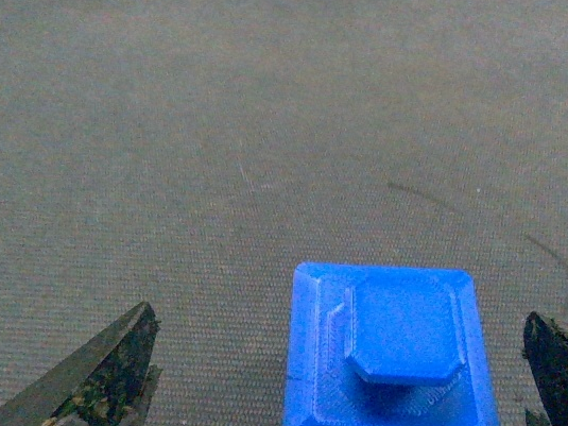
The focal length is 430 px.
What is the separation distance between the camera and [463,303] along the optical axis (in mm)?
93

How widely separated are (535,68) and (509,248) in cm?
16.4

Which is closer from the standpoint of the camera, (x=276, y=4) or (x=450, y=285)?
(x=450, y=285)

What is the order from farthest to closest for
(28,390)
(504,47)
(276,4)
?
1. (276,4)
2. (504,47)
3. (28,390)

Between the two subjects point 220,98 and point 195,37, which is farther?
point 195,37

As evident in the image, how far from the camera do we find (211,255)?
0.197 metres

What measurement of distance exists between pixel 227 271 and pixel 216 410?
0.059 metres

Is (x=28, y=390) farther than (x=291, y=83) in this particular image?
No

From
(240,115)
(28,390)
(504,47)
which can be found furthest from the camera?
(504,47)

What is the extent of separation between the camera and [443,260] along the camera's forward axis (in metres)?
0.190

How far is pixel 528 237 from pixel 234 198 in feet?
0.469

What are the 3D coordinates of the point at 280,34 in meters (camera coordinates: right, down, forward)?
(-0.002, -0.132, 0.323)

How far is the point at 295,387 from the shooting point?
8.6 cm

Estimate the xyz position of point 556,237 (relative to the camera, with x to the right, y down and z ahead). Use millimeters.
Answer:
(129, 12, 195)

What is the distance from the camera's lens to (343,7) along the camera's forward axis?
13.70 inches

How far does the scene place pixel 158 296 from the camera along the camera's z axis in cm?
18.4

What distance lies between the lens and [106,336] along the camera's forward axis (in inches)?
3.50

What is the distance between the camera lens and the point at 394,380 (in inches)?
2.82

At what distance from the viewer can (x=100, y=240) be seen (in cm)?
20.5

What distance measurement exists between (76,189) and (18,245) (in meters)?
0.039

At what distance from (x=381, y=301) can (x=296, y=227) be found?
12.5 centimetres

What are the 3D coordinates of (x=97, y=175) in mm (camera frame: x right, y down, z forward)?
(-98, -19, 232)

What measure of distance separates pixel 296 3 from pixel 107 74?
162mm
